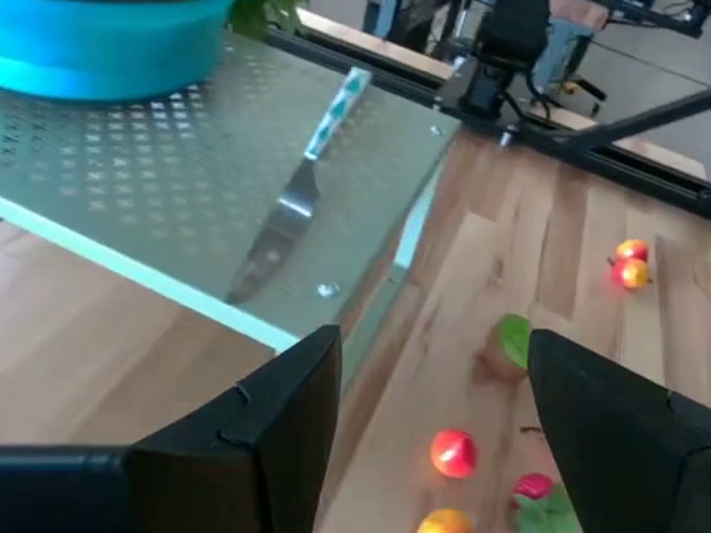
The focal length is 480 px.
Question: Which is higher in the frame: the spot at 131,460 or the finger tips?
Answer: The finger tips

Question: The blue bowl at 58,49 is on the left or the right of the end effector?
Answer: Left

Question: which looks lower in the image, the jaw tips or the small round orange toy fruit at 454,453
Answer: The small round orange toy fruit at 454,453

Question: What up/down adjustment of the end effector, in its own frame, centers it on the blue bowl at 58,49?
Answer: 3.0 in up

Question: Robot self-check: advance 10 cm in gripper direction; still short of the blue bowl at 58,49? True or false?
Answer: True

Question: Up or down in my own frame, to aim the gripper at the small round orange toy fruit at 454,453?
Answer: Down

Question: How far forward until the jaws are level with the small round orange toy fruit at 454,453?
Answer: About 5.9 in

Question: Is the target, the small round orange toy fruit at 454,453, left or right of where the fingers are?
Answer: Right

